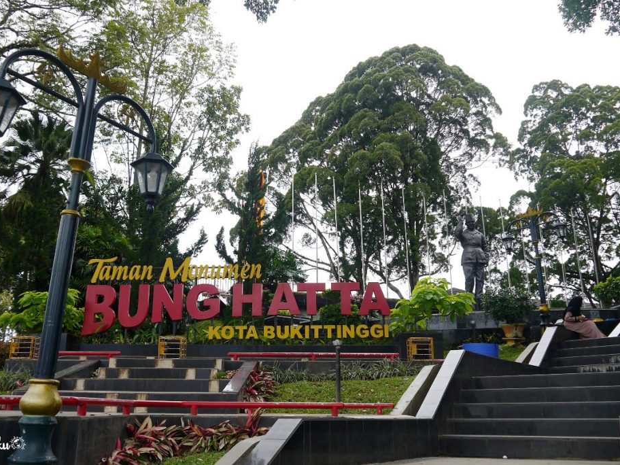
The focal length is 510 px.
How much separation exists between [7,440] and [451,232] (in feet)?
90.6

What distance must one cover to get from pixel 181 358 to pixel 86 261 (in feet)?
28.5

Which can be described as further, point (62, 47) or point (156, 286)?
point (156, 286)

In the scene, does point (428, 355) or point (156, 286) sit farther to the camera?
point (156, 286)

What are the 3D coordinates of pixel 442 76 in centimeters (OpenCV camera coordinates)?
(795, -934, 3057)

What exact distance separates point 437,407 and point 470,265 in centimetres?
1440

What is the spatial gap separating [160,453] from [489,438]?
4.51m

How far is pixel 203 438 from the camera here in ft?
23.7

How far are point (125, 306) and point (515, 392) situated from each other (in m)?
12.0

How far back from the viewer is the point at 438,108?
28.7 metres

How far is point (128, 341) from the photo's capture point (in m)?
16.5

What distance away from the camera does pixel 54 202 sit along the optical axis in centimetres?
1926

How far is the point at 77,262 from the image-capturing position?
1978 centimetres

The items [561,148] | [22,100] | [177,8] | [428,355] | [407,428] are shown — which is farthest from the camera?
[561,148]

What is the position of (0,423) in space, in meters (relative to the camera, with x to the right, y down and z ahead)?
(-3.32, 2.05, 5.34)

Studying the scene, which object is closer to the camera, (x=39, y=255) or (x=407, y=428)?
(x=407, y=428)

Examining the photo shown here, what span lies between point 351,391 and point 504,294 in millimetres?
9047

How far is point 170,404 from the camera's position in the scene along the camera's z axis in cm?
759

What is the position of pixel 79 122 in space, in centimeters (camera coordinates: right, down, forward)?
(-240, -115, 522)

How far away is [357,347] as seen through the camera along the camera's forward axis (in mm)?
15030

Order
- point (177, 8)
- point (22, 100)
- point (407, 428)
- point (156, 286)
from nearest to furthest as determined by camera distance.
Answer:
point (22, 100)
point (407, 428)
point (156, 286)
point (177, 8)

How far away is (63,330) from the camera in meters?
15.3

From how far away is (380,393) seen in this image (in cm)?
1027
